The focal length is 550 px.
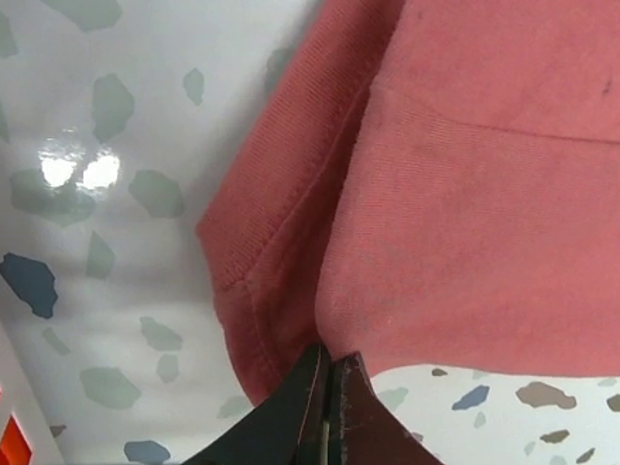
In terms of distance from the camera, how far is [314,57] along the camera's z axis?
0.140 m

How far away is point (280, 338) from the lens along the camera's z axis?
0.162 meters

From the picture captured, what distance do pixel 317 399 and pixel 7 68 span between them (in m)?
0.105

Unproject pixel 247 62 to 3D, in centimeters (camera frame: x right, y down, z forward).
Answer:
(-1.5, -4.2, 14.3)

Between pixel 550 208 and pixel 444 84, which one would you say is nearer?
pixel 444 84

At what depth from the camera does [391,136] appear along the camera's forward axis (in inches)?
5.74

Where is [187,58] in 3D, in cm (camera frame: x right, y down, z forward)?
(-3.0, -4.2, 14.1)

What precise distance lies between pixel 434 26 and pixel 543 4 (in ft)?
0.101

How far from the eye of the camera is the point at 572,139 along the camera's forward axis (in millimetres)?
159

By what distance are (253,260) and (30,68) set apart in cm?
7.0

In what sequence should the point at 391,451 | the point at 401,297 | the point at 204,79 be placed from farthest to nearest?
the point at 401,297
the point at 204,79
the point at 391,451

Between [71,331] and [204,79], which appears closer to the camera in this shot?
[204,79]

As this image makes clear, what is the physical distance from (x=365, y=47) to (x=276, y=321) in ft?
0.259

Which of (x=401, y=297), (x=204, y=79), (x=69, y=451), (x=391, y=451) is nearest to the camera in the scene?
(x=391, y=451)

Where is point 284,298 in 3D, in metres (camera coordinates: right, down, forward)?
(-0.007, 0.019, 0.160)

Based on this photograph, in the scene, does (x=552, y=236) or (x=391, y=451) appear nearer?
(x=391, y=451)

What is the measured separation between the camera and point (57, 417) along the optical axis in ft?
0.597

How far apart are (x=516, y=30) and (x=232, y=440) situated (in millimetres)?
123

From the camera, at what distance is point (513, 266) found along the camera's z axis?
172 mm

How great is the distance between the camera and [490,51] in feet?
0.474

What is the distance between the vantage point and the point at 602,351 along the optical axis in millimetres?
196

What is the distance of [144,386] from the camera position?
0.181 metres

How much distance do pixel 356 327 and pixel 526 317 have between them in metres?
0.065
